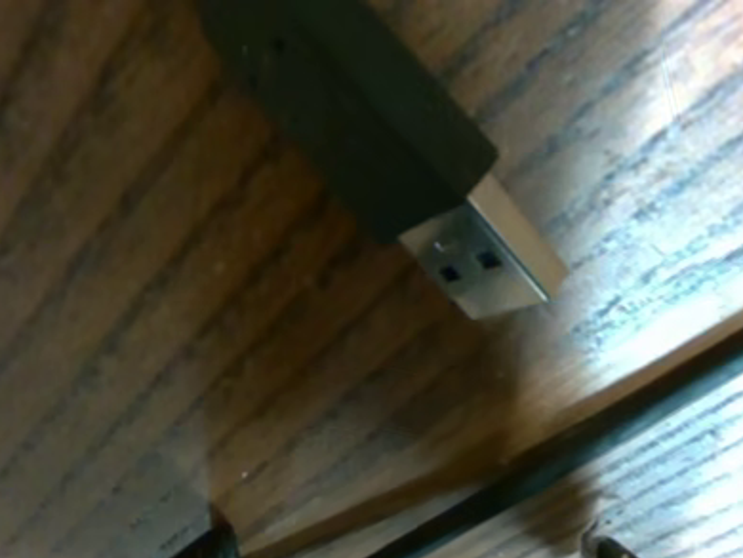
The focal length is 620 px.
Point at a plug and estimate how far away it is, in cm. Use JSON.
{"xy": [338, 82], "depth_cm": 5.3}
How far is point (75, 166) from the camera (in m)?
0.063
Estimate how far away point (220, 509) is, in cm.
9.1
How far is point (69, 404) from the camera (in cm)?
7.9
